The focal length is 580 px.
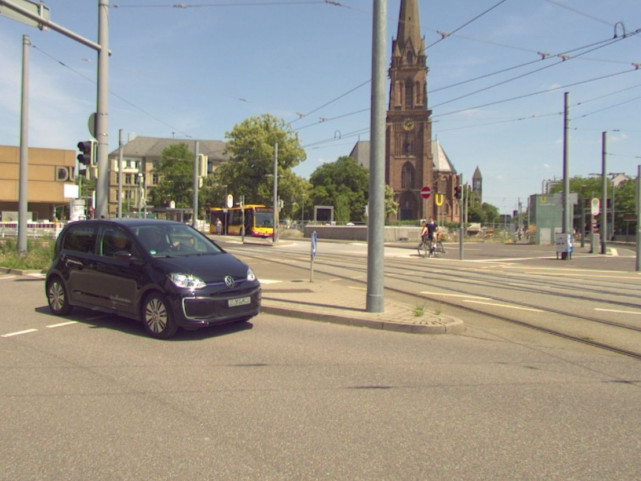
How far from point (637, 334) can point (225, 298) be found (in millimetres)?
5313

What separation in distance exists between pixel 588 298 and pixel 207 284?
323 inches

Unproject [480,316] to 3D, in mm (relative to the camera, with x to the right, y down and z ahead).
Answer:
(2412, 1108, 9233)

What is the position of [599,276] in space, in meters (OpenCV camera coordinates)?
(8.13, 0.99, 18.20)

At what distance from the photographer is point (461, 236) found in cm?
2548

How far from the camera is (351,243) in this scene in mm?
50680

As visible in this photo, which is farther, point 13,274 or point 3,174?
point 3,174

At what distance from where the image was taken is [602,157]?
37.4 meters

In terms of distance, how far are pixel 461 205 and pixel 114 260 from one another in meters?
20.0

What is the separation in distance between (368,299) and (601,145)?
32638mm

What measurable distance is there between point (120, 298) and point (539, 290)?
9.74 m

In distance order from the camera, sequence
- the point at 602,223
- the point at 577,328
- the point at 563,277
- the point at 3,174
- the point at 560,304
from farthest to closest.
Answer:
the point at 3,174, the point at 602,223, the point at 563,277, the point at 560,304, the point at 577,328

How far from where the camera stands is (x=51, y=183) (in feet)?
162

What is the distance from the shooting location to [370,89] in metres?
8.49

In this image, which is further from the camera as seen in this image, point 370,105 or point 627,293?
point 627,293

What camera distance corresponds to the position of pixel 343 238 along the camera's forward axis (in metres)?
57.6

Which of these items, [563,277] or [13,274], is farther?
[563,277]

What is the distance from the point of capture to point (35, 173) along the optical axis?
48.6 m

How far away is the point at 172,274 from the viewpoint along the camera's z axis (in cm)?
733

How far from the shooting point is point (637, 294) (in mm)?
13235

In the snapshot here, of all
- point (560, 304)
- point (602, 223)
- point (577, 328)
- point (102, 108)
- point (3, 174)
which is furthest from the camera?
point (3, 174)

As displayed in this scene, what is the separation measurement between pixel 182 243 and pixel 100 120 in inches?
231

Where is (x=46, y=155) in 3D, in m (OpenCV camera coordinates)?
(-24.54, -7.41, 49.03)
